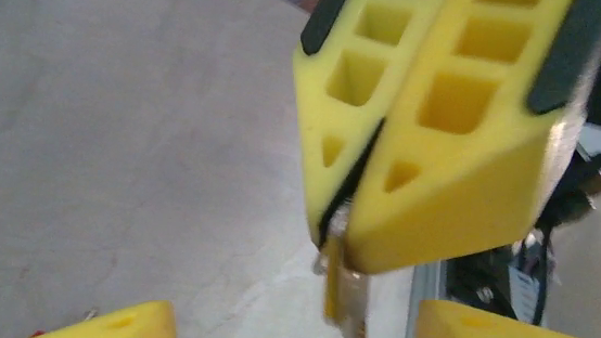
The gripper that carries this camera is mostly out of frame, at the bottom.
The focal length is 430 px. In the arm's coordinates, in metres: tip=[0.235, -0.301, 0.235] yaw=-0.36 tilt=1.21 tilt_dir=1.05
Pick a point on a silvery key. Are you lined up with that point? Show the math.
Silvery key: pixel (352, 324)
Where the gripper would land, going straight down: (294, 323)
Gap right in the picture ~ 0.007 m
Gap up in the picture ~ -0.004 m
Picture right, in the arm's axes = (cos(yaw), sin(yaw)) = (cos(-0.36), sin(-0.36)) = (0.936, -0.352)
Picture up, in the arm's axes = (-sin(yaw), cos(yaw)) = (0.352, 0.936)
Move = gap right * picture right + gap up * picture up = 0.007 * (0.936, -0.352) + (-0.004) * (0.352, 0.936) = (0.005, -0.006) m
Goal = tip + move = (0.235, -0.301) + (0.005, -0.006) = (0.240, -0.307) m
Distance to move = sqrt(0.005**2 + (-0.006)**2) = 0.008 m
Lined up (within 0.02 m)? 0.008 < 0.02, so yes
